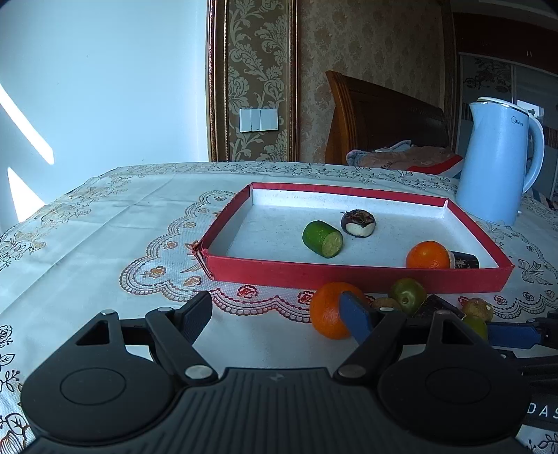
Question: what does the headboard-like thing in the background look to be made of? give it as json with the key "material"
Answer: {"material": "wood"}

Question: Looking at this photo, would you say the point at [358, 132] is nearer to the camera than the orange at [326, 314]? Return a boolean.
Answer: false

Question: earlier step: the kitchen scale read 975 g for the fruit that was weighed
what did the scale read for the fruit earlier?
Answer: the scale read 975 g.

Question: what is distance of the point at [468, 88] to the camera
Measure in millimetres. Answer in a sentence.
Answer: The point at [468, 88] sits 2411 millimeters from the camera.

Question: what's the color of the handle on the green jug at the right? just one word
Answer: blue

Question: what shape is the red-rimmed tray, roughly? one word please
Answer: rectangular

